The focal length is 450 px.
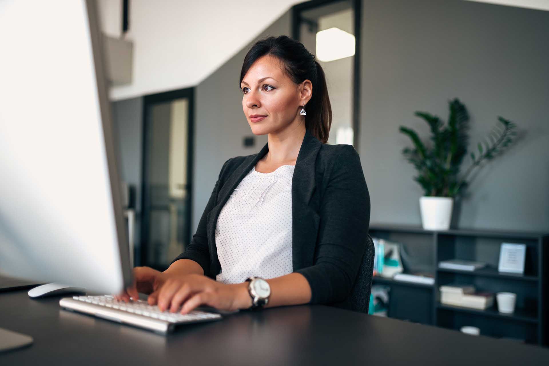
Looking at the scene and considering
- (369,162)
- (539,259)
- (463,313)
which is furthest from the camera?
(369,162)

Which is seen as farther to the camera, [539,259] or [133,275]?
[539,259]

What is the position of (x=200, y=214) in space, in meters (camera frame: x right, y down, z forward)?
(-0.82, 0.35, 5.02)

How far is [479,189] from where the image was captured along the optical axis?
316cm

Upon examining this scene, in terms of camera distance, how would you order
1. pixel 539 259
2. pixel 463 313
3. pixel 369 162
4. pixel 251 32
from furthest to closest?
pixel 251 32, pixel 369 162, pixel 463 313, pixel 539 259

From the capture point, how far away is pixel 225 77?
15.8 feet

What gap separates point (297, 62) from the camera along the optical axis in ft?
4.94

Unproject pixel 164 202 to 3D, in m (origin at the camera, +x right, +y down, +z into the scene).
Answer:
(-1.34, 0.23, 5.48)

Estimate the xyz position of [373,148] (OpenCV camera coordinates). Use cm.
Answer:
(82, -28, 371)

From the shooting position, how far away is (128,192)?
5633 mm

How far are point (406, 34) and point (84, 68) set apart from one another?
138 inches

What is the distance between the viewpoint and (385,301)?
11.0 feet

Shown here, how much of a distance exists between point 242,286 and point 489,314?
97.5 inches

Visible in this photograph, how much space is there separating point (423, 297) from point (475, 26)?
2.01m

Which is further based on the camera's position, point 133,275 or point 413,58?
point 413,58

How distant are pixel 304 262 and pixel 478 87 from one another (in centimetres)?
260

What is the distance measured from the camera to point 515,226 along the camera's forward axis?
3.03m

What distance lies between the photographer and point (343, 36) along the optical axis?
13.0 feet

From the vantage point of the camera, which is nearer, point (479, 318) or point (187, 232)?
point (479, 318)

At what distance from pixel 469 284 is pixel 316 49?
2.39 metres

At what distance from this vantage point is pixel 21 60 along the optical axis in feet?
1.67

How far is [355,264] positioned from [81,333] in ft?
2.09

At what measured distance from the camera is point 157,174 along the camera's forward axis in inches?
220
